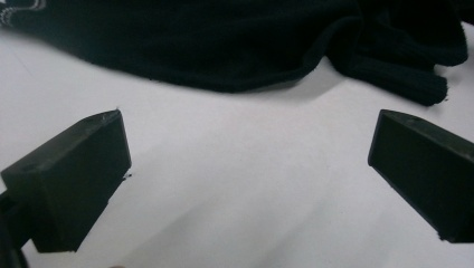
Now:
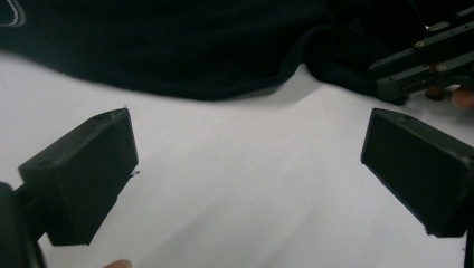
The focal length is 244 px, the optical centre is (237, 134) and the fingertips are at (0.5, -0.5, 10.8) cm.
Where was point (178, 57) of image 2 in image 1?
[197, 46]
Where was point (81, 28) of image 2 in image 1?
[100, 13]
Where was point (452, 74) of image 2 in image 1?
out of view
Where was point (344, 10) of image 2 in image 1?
[373, 2]
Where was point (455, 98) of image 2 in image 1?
out of view
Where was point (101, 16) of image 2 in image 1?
[120, 1]
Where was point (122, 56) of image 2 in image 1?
[140, 43]
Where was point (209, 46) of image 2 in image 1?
[230, 36]
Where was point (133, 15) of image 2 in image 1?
[153, 1]
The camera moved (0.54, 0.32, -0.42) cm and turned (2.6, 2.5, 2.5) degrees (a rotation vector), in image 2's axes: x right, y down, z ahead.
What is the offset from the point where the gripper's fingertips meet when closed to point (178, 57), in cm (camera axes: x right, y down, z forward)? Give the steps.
Match in image 1: (197, 46)
Lens distortion: small
With the camera's turn undone = (197, 46) rotated by (-2.6, -2.5, -2.5) degrees = (183, 60)
Disparity in x = 183 - 178 = 5 px, too small to triangulate
Depth ≈ 20.2 cm
Right of the camera = (x - centre x) · depth / focal length = (178 - 237) · 20.2 / 244 = -4.9 cm
Down from the camera = (y - centre y) · depth / focal length = (57 - 134) · 20.2 / 244 = -6.4 cm
Offset = (right, down, depth) - fingertips = (-4.9, -6.4, 20.2) - (0.5, -0.5, 10.8) = (-5.4, -5.9, 9.4) cm
If I closed now, would that point be between the fingertips? no
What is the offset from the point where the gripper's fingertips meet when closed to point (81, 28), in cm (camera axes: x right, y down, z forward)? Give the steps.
Match in image 1: (100, 13)
Lens distortion: small
With the camera's turn undone = (100, 13) rotated by (-2.6, -2.5, -2.5) degrees = (84, 30)
Disparity in x = 84 - 81 = 3 px, too small to triangulate
Depth ≈ 20.8 cm
Right of the camera ≈ -13.5 cm
Down from the camera ≈ -9.2 cm
Offset = (right, down, depth) - fingertips = (-13.5, -9.2, 20.8) - (0.5, -0.5, 10.8) = (-14.0, -8.7, 10.0) cm
If I closed now, would that point be between the fingertips? no
